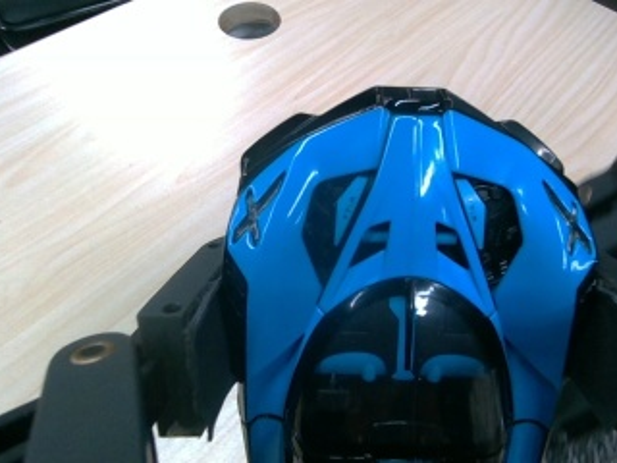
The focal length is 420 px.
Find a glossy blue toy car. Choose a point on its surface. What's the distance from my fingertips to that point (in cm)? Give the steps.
Where the fingertips would meet: at (388, 259), depth ≈ 11.4 cm
Glossy blue toy car: at (411, 253), depth ≈ 6.7 cm
Ahead = object depth - fingertip depth = 6.7 - 11.4 = -4.7 cm
Right of the fingertips ≈ 0.0 cm
Down from the fingertips ≈ -0.4 cm
Total distance = sqrt(ahead^2 + right^2 + down^2) = sqrt((-4.7)^2 + 0.0^2 + (-0.4)^2) = 4.7 cm
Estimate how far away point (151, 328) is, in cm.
6.4
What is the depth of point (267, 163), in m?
0.070
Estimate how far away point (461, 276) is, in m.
0.068
